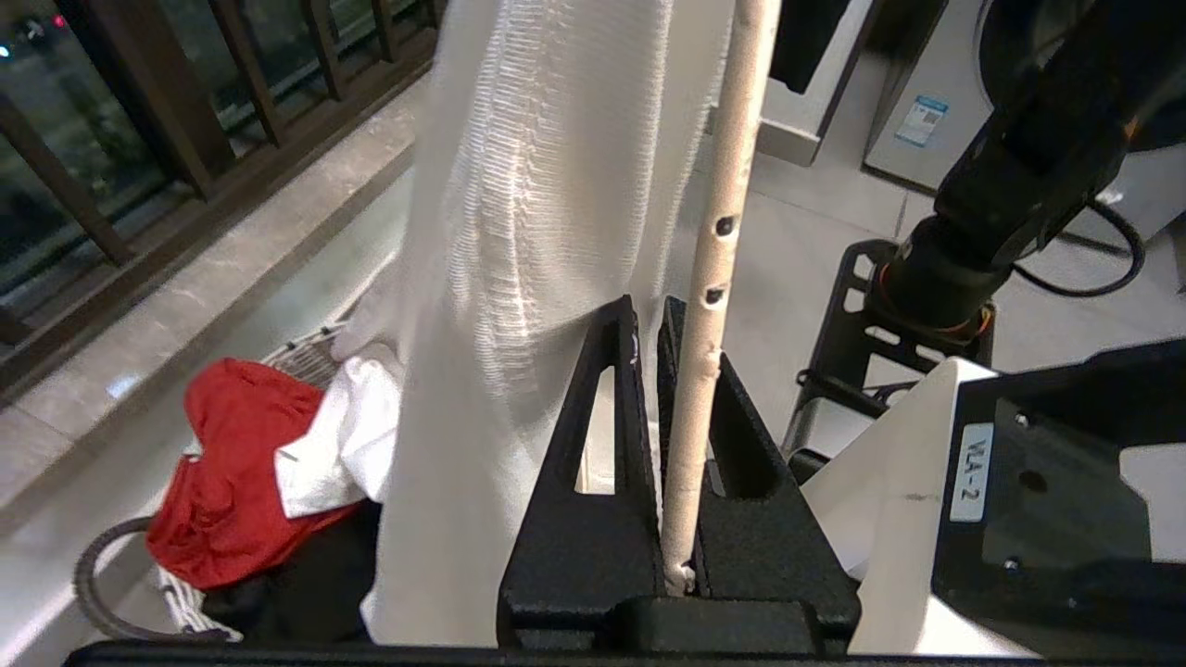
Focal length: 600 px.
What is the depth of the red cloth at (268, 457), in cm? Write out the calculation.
True size: about 19.2 cm
Endpoints: (234, 582), (290, 377)
Size in pixels = sqrt((290 - 234)^2 + (582 - 377)^2) = 213 px
Depth = focal length * true size / size in pixels = 600 * 19.2 / 213 = 54.1 cm
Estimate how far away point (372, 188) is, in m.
0.947
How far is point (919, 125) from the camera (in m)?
1.384
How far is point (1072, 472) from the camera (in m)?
0.204
